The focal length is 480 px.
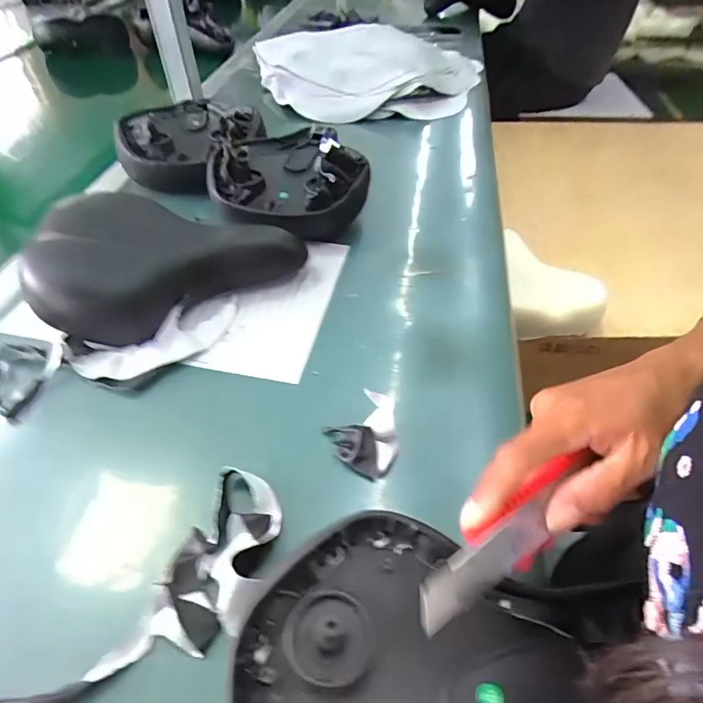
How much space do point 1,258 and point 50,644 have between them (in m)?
1.174

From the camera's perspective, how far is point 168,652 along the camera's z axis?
267mm

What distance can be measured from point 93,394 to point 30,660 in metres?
0.188

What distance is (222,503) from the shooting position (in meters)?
0.318

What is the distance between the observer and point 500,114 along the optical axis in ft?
4.223

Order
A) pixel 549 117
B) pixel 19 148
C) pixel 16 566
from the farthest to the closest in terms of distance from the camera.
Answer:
pixel 549 117
pixel 19 148
pixel 16 566

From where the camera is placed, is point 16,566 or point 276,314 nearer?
point 16,566

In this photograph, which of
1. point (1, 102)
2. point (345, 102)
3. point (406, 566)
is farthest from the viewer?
point (1, 102)

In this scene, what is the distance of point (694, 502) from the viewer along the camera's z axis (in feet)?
0.614

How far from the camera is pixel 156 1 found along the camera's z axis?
2.373ft

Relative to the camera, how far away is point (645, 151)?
125.3 centimetres

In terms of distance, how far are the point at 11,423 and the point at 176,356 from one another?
0.134 meters

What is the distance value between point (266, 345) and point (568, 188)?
1.004 m

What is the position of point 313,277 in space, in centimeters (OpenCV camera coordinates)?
(-4.1, -7.9, 50.6)

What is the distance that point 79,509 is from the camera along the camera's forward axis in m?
0.351

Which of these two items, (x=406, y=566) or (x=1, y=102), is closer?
(x=406, y=566)

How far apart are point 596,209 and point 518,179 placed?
0.623ft

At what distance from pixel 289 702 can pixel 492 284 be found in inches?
15.49

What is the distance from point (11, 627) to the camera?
0.955ft

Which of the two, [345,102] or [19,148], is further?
[19,148]

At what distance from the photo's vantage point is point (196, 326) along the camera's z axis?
0.449m

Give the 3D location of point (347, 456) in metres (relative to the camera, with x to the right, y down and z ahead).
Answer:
(-0.003, 0.077, 0.348)

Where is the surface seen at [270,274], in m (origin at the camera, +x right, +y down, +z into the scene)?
(-0.082, -0.079, 0.482)
